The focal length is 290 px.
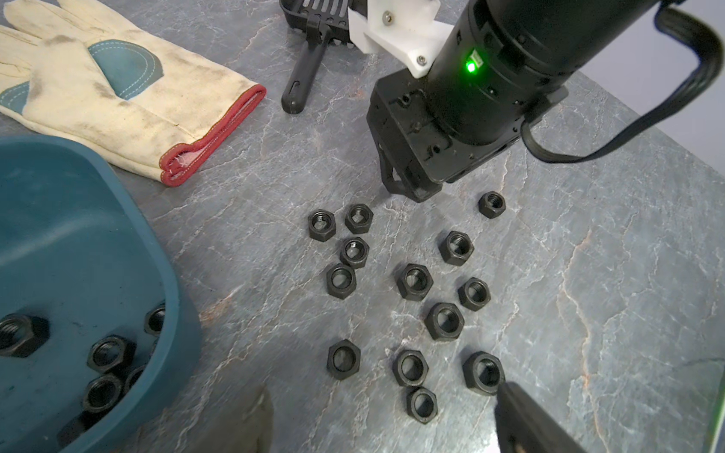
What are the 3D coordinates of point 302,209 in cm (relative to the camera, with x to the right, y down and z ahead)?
(-4.9, -1.3, 24.3)

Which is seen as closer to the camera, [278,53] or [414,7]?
[414,7]

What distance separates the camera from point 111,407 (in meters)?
0.161

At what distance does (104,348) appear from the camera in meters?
0.175

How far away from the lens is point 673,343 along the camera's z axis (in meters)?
0.223

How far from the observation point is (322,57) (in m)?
0.322

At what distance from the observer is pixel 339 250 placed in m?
0.231

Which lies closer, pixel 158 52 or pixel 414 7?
pixel 414 7

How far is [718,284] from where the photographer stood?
25.5 cm

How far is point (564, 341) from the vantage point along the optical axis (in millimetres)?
215

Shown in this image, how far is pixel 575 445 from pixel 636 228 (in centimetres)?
31.4

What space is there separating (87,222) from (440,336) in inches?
10.01

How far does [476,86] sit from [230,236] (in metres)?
0.192

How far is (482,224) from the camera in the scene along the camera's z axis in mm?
257

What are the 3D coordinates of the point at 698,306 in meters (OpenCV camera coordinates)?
(0.307, 0.069, 0.242)

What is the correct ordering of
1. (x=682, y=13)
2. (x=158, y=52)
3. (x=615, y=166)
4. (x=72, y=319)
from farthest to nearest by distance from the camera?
(x=615, y=166) > (x=158, y=52) > (x=72, y=319) > (x=682, y=13)

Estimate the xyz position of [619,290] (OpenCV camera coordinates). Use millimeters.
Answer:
(228, 54, 240)

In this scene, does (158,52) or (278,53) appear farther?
(278,53)

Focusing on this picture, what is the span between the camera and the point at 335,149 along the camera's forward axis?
277mm

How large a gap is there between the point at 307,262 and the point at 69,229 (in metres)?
0.159

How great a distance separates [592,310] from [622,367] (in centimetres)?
4.3

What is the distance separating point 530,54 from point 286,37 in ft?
1.044

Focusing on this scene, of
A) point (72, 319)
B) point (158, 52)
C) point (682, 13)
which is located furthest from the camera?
point (158, 52)
